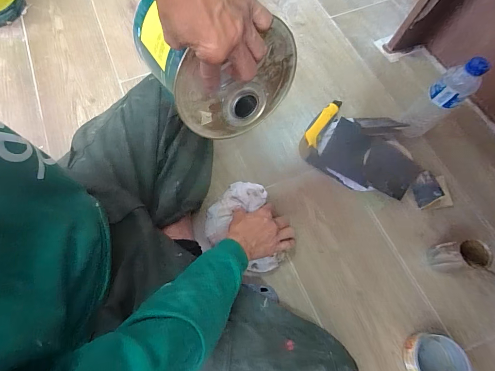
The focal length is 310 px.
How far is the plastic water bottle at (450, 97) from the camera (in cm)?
62.6
